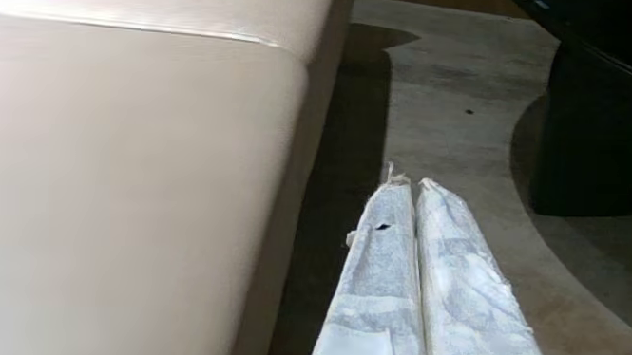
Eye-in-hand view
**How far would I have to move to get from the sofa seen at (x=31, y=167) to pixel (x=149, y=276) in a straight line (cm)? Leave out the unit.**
15

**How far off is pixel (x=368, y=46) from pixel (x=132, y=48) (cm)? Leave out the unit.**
108

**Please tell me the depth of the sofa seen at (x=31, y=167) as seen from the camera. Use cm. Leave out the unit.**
49

